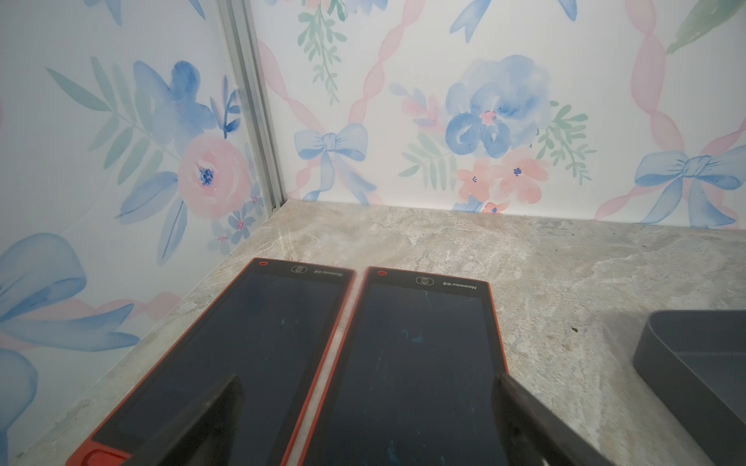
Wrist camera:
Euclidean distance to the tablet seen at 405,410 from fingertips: 0.123 m
